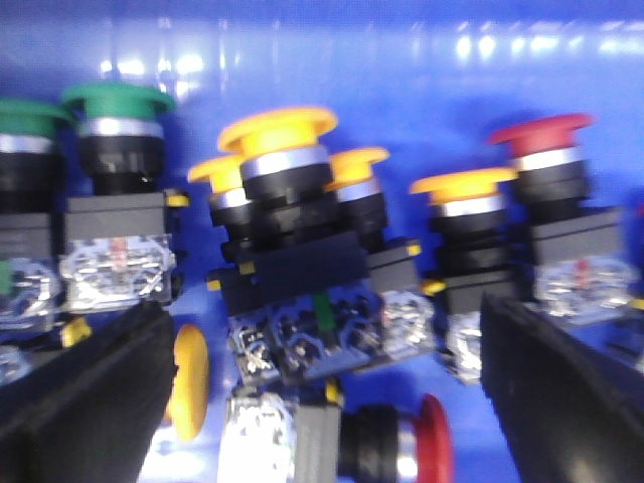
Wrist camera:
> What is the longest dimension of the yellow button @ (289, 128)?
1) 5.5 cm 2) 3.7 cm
2
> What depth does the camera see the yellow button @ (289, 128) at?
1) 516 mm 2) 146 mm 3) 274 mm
2
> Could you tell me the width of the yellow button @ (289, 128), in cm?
1.2 cm
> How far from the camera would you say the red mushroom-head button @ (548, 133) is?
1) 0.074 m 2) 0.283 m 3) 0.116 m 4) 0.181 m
4
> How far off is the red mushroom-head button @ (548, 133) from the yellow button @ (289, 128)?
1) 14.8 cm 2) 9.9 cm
2
